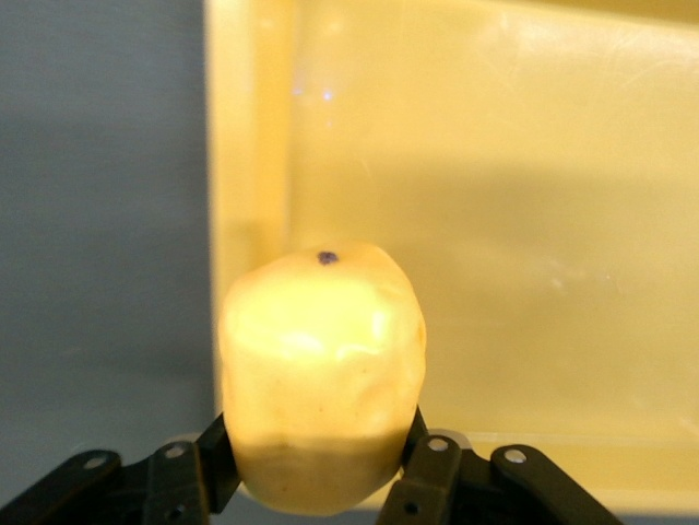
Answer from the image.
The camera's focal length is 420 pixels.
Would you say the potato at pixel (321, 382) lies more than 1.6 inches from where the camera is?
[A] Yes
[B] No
A
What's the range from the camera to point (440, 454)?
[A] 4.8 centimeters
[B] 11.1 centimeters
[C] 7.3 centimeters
B
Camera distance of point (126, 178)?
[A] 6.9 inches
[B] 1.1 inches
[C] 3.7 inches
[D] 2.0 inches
A
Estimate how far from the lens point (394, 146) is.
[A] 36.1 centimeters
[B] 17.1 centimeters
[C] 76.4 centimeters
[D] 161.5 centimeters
B
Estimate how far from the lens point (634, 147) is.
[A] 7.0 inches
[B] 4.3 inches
A
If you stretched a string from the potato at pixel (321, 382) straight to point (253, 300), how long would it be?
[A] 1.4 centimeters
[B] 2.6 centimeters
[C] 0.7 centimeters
B
